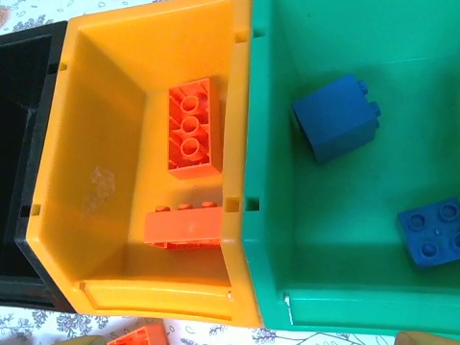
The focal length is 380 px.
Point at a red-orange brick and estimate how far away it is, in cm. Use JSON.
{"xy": [191, 122], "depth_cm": 25.6}
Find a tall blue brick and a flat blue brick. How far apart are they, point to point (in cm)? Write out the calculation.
Tall blue brick: at (335, 117), depth ≈ 21.1 cm
Flat blue brick: at (438, 233), depth ≈ 19.3 cm
Offset in the image plane ≈ 8.0 cm
Depth offset = 21.1 − 19.3 = 1.8 cm
Total distance = √(offset in the image plane² + depth offset²) = √(8.0² + 1.8²) = 8.2 cm
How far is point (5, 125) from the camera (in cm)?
30.9
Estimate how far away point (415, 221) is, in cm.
20.0
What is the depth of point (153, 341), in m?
0.230
